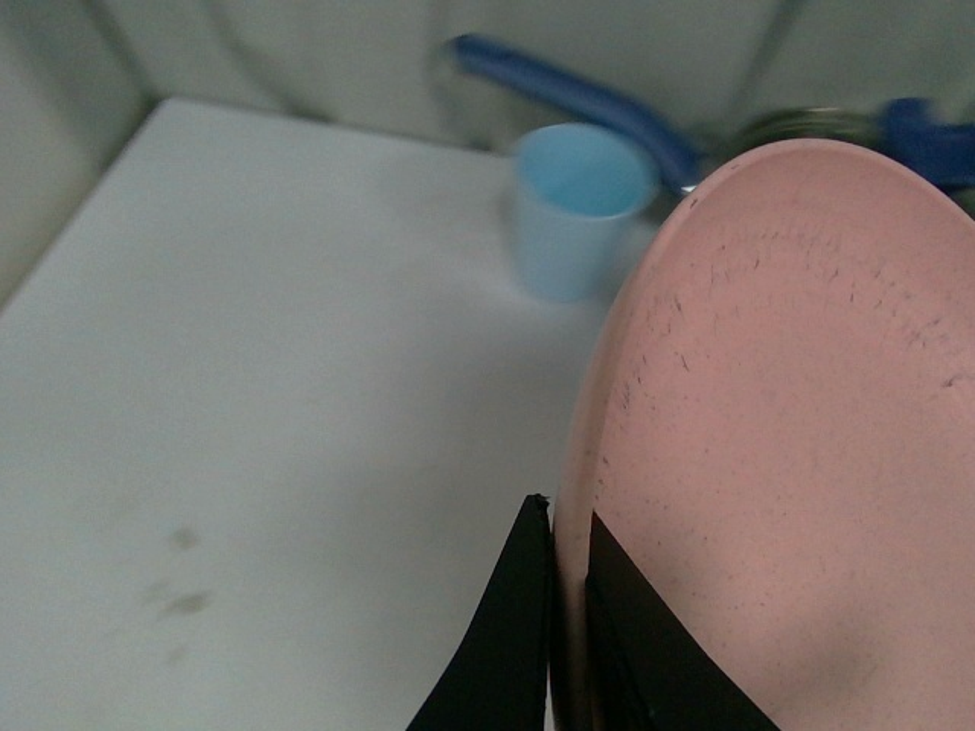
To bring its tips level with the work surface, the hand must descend 20.1 centimeters.
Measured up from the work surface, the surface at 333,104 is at 2.0 centimeters.
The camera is 29.8 centimeters above the work surface.
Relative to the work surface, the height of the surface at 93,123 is 2.2 centimeters.
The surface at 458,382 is 0.0 centimeters above the work surface.
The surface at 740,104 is 8.4 centimeters above the work surface.
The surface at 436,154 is 0.0 centimeters above the work surface.
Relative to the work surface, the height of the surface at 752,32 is 12.7 centimeters.
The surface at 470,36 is 10.0 centimeters above the work surface.
